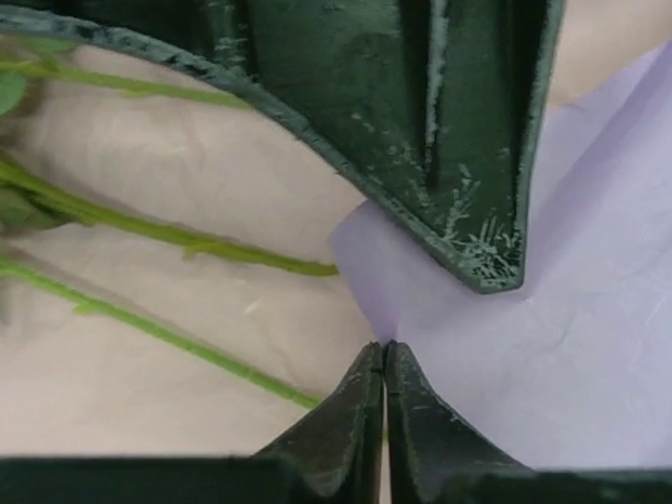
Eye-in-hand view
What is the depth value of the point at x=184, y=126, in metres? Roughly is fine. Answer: It's 0.28 metres away.
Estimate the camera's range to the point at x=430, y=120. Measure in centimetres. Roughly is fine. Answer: The camera is 12 centimetres from the point at x=430, y=120.
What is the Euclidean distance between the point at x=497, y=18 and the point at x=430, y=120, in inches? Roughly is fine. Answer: Roughly 1 inch.
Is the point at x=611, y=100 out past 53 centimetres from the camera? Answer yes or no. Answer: No
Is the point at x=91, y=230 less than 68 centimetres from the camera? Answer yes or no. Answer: Yes
